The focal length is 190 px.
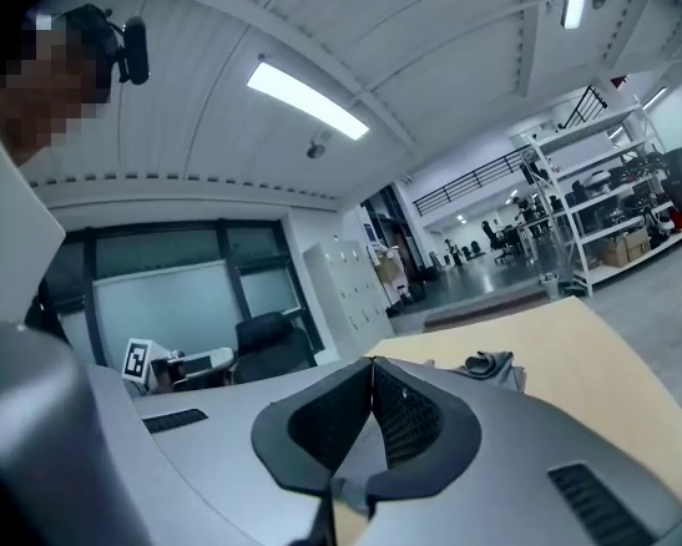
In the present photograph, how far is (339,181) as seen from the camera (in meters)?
3.081

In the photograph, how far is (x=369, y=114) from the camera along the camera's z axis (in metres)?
1.758

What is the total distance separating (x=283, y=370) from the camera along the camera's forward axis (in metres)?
1.022

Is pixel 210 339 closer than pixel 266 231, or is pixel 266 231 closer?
pixel 210 339

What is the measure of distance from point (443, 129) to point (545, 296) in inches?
110.17

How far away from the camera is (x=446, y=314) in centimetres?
250.7

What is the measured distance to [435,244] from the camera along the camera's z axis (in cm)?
515.2

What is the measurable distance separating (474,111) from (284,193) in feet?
10.400

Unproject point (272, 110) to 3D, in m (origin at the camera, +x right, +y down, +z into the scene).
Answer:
(-0.704, -1.513, 1.432)

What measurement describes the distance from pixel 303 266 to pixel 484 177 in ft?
17.584

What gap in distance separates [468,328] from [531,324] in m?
0.291

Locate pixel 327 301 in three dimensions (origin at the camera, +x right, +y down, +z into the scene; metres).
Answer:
(-0.191, 0.385, 2.588)

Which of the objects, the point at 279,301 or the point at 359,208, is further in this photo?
the point at 359,208

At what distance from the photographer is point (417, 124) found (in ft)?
6.700

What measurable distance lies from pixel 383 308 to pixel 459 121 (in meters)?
3.191

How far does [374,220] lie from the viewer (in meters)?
4.748

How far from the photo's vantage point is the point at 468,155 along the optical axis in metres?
4.079

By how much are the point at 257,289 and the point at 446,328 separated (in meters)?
2.701

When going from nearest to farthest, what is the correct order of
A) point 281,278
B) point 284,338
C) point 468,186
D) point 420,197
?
1. point 284,338
2. point 281,278
3. point 468,186
4. point 420,197

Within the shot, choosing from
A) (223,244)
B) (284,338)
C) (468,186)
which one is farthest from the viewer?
(468,186)

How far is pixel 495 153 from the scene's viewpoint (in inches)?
145.49

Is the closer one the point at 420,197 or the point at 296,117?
the point at 296,117

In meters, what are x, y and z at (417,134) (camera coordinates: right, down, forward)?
(1.061, -2.084, 2.254)
